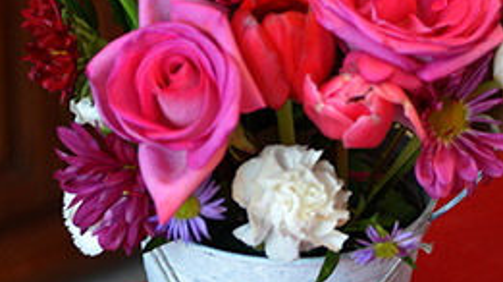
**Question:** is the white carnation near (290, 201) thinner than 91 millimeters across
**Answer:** Yes.

